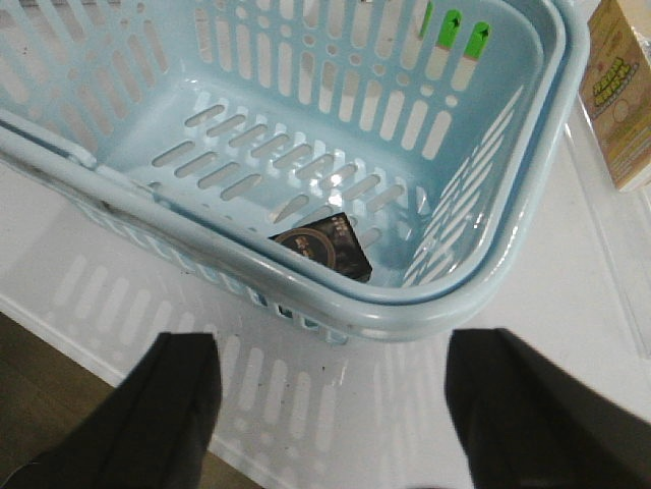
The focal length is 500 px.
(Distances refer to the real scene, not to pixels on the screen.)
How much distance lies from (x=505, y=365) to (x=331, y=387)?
0.271m

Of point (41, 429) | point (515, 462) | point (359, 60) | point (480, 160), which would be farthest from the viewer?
point (41, 429)

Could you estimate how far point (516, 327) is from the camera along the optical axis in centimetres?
38.2

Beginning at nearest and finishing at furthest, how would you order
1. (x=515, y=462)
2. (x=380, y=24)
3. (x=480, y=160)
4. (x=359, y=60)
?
(x=515, y=462) < (x=480, y=160) < (x=380, y=24) < (x=359, y=60)

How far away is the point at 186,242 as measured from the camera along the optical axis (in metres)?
0.198

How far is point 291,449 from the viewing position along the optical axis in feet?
1.104

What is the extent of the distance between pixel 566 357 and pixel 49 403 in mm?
1047

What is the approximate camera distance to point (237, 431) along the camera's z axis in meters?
0.340

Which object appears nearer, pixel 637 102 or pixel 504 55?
pixel 504 55

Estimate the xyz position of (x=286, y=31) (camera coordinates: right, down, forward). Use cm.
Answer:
(-2.7, -15.0, 37.5)

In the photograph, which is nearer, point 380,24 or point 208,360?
point 208,360

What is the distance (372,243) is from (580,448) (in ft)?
1.063

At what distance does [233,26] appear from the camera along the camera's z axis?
0.396 m

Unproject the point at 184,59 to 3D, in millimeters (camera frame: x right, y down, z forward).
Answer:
(-120, -150, 438)

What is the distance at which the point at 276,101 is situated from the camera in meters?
0.441

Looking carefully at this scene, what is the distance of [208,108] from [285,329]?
21.1 cm

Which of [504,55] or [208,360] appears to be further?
[504,55]

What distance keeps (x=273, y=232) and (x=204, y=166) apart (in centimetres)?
8.5

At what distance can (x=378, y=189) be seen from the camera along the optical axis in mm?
421

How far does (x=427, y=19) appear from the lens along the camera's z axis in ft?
1.039

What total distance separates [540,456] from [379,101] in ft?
1.107

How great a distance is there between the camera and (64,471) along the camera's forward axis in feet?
0.242

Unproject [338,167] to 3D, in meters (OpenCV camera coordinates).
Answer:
(0.014, -0.056, 0.429)
